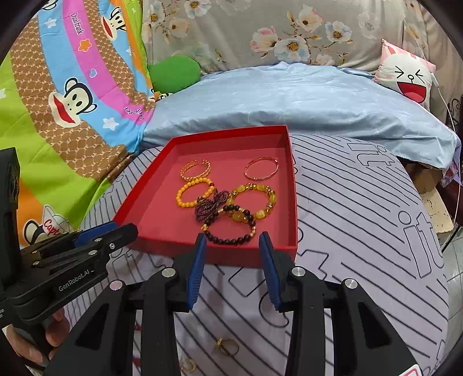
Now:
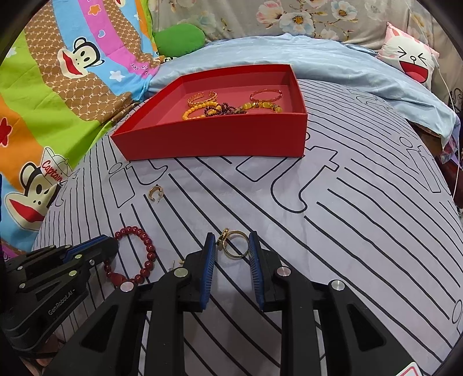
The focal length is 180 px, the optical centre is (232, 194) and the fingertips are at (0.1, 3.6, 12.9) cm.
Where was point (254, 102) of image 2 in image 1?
[248, 182]
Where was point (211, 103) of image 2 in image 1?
[204, 179]
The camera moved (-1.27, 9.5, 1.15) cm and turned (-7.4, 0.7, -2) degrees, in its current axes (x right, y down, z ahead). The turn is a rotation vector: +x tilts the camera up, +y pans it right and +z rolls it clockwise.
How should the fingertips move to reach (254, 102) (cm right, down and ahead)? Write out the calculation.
Same point in image 1: (248, 182)
Lens distortion: too large to triangulate
Estimated depth ≈ 25.3 cm
Right of the camera ≈ 3.4 cm
Down from the camera ≈ -14.4 cm
Offset = (right, down, depth) - fingertips = (3.4, -14.4, 25.3) - (0.1, 3.6, 12.9) = (3.3, -18.0, 12.4) cm
Would closing now pinch that exact spot? no
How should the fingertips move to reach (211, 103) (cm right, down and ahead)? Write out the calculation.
Same point in image 1: (204, 179)
Lens distortion: too large to triangulate
Estimated depth ≈ 28.5 cm
Right of the camera ≈ -3.8 cm
Down from the camera ≈ -16.1 cm
Offset = (right, down, depth) - fingertips = (-3.8, -16.1, 28.5) - (0.1, 3.6, 12.9) = (-3.9, -19.7, 15.6) cm
Would closing now pinch that exact spot? no
